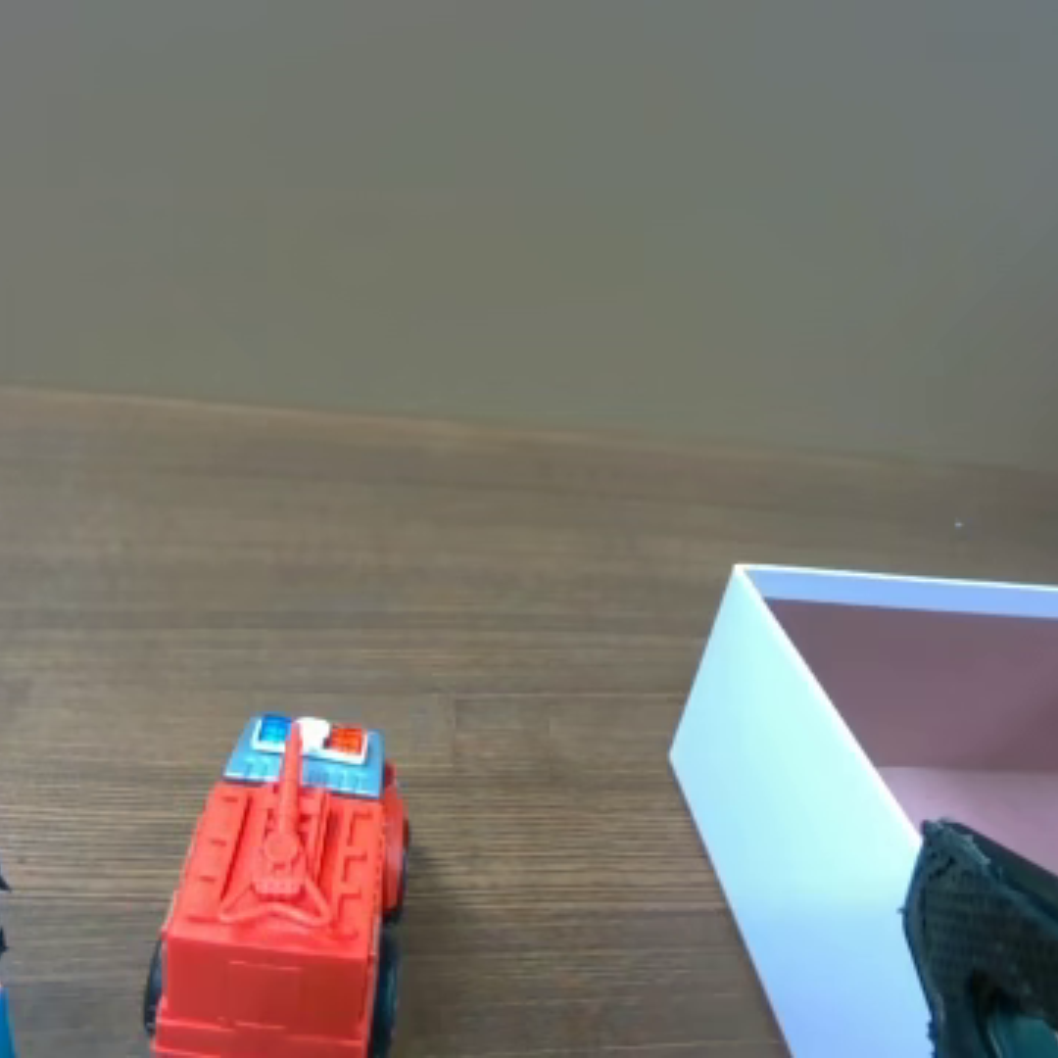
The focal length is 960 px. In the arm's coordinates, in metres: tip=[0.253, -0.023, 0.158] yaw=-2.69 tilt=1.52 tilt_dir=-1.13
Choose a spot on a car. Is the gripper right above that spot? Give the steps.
Car: pixel (274, 944)
Going straight down, the gripper lands: below the image
Offset right in the image ≈ -0.023 m
Offset up in the image ≈ 0.071 m
Image right, in the arm's axes = (cos(yaw), sin(yaw)) = (cos(-2.69), sin(-2.69)) = (-0.900, -0.436)
Image up, in the arm's axes = (-sin(yaw), cos(yaw)) = (0.436, -0.900)
Move = offset right · image right + offset up · image up = -0.023 · (-0.900, -0.436) + 0.071 · (0.436, -0.900) = (0.052, -0.054) m
Target = tip + move = (0.253, -0.023) + (0.052, -0.054) = (0.305, -0.077) m
Distance to move = √(0.052² + (-0.054)²) = 0.075 m
Lined up (within 0.02 m)? 0.075 ≥ 0.02, so no
